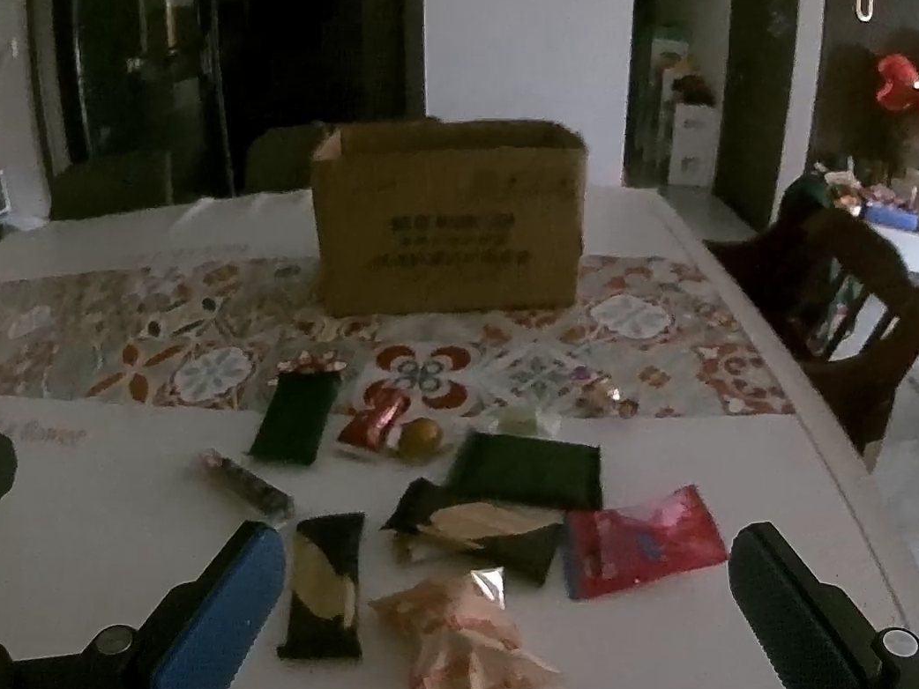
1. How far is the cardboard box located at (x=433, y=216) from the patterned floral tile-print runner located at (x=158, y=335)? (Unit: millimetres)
302 millimeters
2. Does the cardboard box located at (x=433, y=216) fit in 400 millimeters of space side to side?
Yes
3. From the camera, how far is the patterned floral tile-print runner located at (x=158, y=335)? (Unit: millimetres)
460 millimeters
